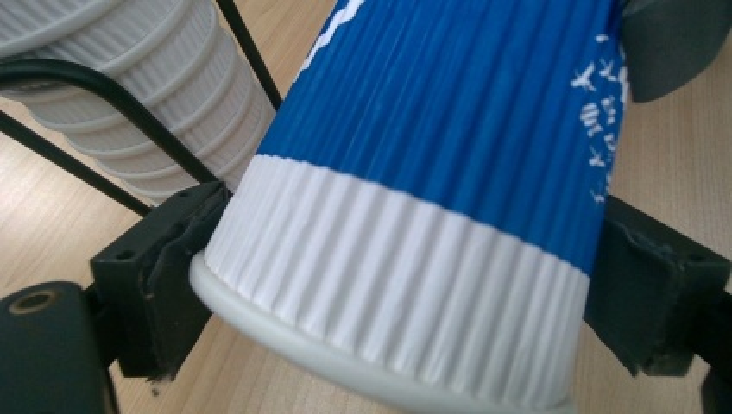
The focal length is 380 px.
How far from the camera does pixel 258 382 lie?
174 mm

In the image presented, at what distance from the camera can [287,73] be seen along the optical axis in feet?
0.916

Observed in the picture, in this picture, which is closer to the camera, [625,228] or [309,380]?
[625,228]

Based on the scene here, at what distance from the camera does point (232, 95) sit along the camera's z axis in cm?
15.3

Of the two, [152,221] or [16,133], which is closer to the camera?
[152,221]

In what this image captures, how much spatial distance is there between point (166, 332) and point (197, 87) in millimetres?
97

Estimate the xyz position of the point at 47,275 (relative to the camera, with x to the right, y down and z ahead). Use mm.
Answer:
(-200, 43, 233)

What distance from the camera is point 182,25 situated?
12.5 centimetres

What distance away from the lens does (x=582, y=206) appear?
6.1 centimetres

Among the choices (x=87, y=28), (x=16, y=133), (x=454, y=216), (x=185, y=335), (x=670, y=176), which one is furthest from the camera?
(x=670, y=176)

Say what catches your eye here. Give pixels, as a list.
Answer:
- blue band (598, 112)

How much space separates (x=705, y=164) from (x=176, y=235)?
0.750 ft

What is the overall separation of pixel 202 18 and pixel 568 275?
14.3cm

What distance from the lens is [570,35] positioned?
57 mm

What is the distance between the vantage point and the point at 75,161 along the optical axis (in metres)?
0.164

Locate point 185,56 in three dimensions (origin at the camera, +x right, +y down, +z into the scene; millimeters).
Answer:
(-62, -52, 129)

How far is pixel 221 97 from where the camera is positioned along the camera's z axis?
14.8 centimetres

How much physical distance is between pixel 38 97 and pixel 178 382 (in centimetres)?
13.7
